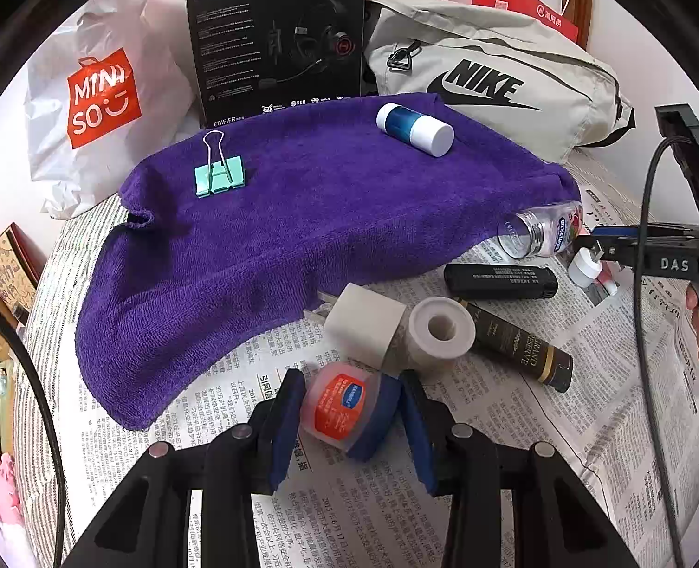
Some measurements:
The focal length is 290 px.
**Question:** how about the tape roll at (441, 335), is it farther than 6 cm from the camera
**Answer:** Yes

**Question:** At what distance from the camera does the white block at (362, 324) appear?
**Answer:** Estimated at 11.6 cm.

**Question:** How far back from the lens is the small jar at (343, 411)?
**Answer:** The small jar at (343, 411) sits about 9.7 cm away.

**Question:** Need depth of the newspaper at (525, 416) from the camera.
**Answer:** Its depth is about 10.8 cm.

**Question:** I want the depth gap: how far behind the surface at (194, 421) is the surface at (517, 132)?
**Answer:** Just about 17.8 cm.

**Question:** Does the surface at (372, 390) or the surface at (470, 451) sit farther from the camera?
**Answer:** The surface at (372, 390), I'd say.

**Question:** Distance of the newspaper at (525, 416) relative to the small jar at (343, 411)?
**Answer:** I get 9.1 cm.

